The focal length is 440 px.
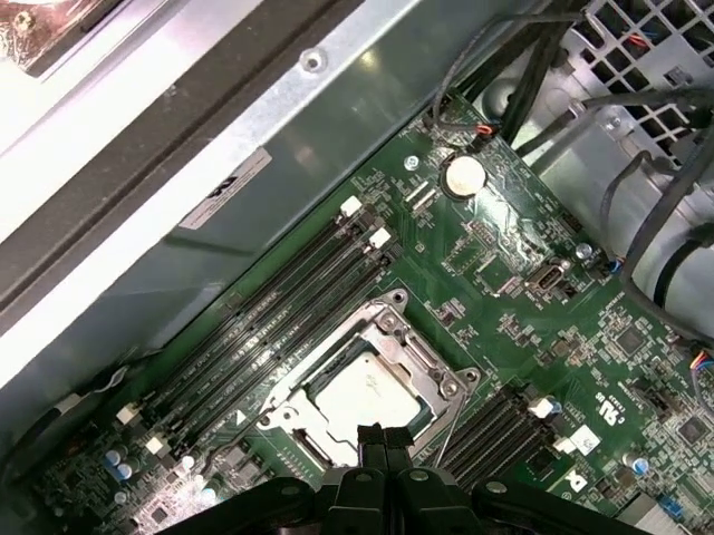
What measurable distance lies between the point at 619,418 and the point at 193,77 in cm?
25.3

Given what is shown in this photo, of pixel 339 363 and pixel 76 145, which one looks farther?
pixel 76 145

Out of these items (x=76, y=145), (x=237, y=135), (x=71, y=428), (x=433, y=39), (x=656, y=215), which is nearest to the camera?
(x=237, y=135)

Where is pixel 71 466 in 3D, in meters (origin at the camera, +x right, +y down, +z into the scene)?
(-0.149, 0.101, 0.227)

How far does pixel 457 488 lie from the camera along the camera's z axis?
101 millimetres

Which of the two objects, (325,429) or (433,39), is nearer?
(433,39)

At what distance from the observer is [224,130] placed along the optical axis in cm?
7.9

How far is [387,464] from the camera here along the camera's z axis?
0.121m

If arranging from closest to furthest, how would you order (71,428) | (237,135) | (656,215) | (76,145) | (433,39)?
1. (237,135)
2. (433,39)
3. (656,215)
4. (71,428)
5. (76,145)

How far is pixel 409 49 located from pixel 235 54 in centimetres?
8.0

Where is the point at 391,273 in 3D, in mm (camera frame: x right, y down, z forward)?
(18, 0, 229)

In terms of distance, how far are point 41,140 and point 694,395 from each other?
38.4cm

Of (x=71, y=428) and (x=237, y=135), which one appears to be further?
(x=71, y=428)

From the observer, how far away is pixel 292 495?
101 mm

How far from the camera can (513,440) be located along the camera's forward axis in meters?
0.225

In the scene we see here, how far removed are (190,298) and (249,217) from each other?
2.30 inches

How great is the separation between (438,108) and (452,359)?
0.124 m

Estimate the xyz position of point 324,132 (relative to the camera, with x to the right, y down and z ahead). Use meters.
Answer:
(-0.011, -0.046, 0.143)

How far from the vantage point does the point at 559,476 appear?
197 millimetres

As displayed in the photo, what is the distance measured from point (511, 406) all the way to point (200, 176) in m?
0.201

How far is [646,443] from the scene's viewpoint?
0.231 m

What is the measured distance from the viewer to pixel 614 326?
0.756ft

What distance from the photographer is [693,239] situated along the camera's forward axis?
239mm
